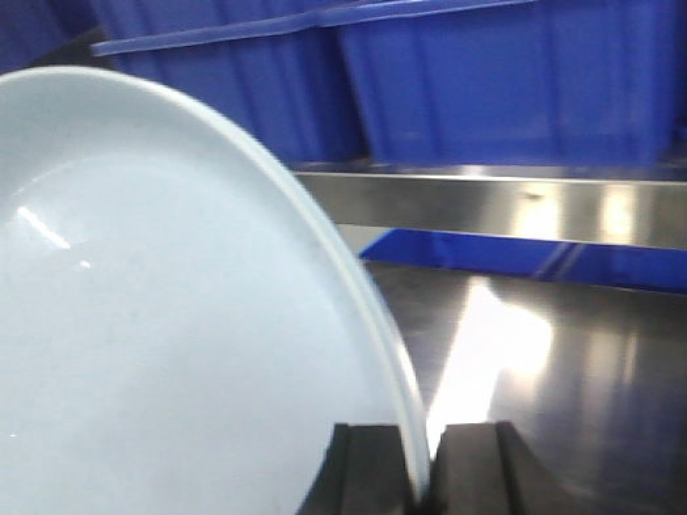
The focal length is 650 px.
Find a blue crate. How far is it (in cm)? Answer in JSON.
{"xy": [464, 81], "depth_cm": 63.6}
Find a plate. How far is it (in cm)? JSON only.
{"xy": [193, 324], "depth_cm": 14.8}
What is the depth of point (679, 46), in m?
0.571
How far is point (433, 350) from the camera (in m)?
0.577
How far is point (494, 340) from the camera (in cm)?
58.3
